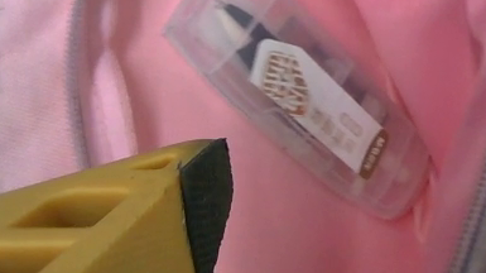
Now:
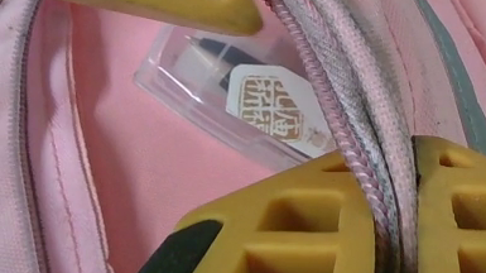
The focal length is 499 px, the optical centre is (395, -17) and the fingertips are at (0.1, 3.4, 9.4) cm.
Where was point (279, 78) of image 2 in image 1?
[296, 58]
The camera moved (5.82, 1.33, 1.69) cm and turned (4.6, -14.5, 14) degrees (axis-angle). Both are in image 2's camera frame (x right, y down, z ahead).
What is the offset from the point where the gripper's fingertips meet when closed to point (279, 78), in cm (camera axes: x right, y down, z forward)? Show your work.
Same point in image 1: (296, 58)
Lens distortion: small
Without the rotation = (296, 58) rotated by (-4.6, 14.5, -14) degrees = (448, 105)
Parallax in x = 448 - 279 = 169 px
Pixels from centre = 448 - 395 = 53 px
Depth = (focal length × move right - pixels from centre × move ahead) / parallax = (499 × 5.82 - 53 × 1.69) / 169 = (2904.18 - 89.57) / 169 = 2814.61 / 169 = 16.7 cm
Right of the camera = (x - centre x) × depth / focal length = (279 - 395) × 16.7 / 499 = -3.9 cm
Down from the camera = (y - centre y) × depth / focal length = (78 - (-17)) × 16.7 / 499 = 3.2 cm
From the fingertips = (right, down, depth) - fingertips = (-3.9, 3.2, 16.7) - (0.1, 3.4, 9.4) = (-4.0, -0.2, 7.3) cm
If I closed now, would that point be between the fingertips? no
